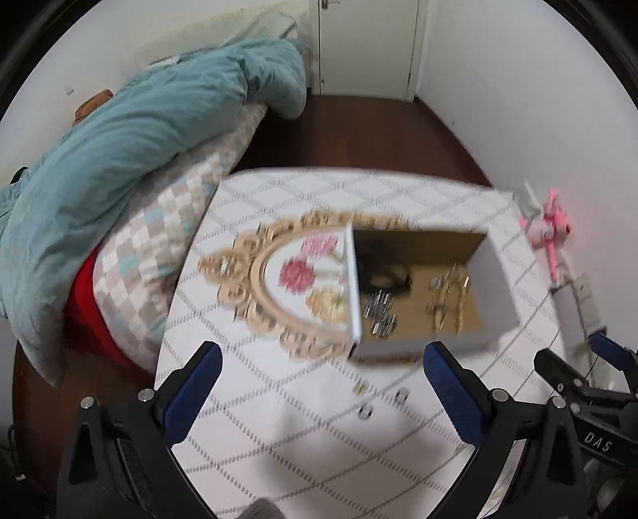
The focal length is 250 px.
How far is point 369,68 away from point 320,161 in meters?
1.273

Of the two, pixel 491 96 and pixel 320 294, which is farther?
pixel 491 96

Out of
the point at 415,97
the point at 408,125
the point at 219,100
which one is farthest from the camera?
the point at 415,97

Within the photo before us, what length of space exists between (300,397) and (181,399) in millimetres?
175

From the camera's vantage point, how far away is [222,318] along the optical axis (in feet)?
0.862

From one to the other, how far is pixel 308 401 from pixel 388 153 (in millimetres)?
1321

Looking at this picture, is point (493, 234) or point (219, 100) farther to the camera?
point (219, 100)

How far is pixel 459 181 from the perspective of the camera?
111.2 centimetres

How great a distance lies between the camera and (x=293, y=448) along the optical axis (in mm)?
191

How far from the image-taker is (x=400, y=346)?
0.649 feet

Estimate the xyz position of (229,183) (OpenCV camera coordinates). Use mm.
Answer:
(-162, -156, 391)

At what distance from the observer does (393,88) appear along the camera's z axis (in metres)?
1.650

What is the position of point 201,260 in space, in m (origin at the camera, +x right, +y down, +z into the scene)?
(-0.163, -0.015, 0.305)

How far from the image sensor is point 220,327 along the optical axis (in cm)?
25.7

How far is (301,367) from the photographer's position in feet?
0.774

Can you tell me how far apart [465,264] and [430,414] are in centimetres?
19.9

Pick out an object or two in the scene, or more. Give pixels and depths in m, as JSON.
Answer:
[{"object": "shallow white cardboard box", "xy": [419, 296], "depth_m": 0.275}, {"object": "ornate gold-framed oval tray", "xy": [279, 280], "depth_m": 0.290}]

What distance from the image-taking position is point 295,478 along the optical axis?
0.173 metres
